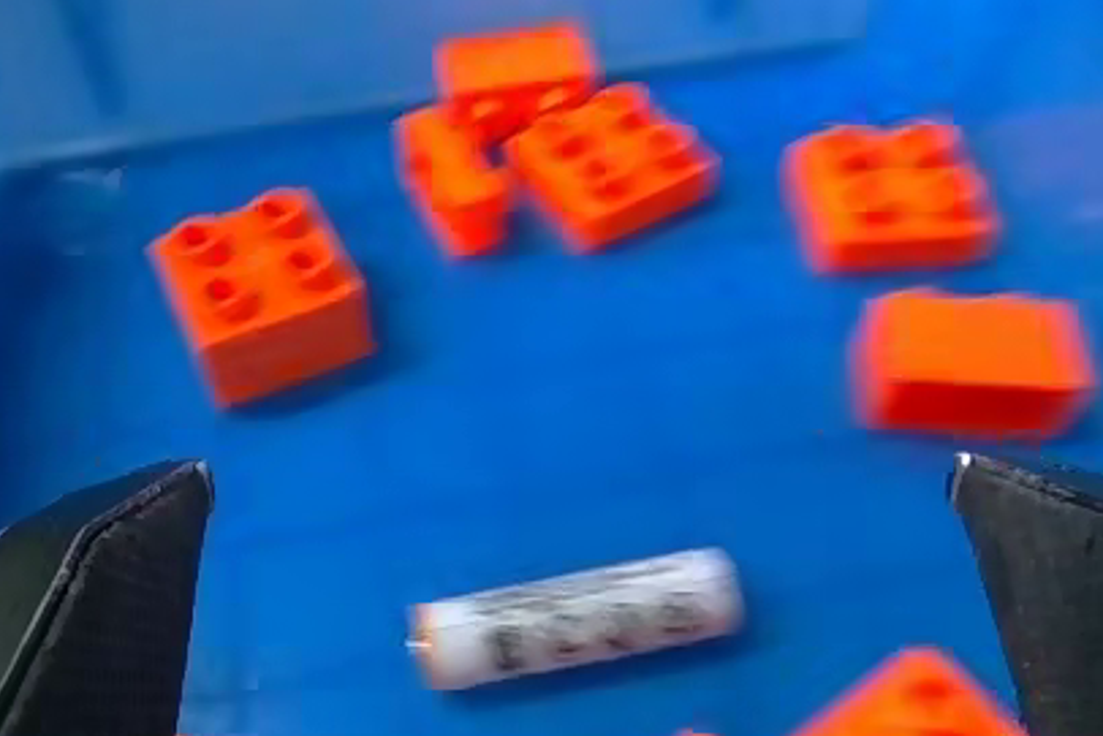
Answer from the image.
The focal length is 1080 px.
The battery @ x=574, y=617 width? Use a full sentence. The real width of the battery @ x=574, y=617 is roughly 0.6 inches.
Let me know the length of the battery @ x=574, y=617. Use a full sentence. Tip to tip, the battery @ x=574, y=617 measures about 2.1 inches.
Can you tell how far the battery @ x=574, y=617 is from the camera? Use a full sentence. In camera coordinates, the battery @ x=574, y=617 has a depth of 6.5 inches.
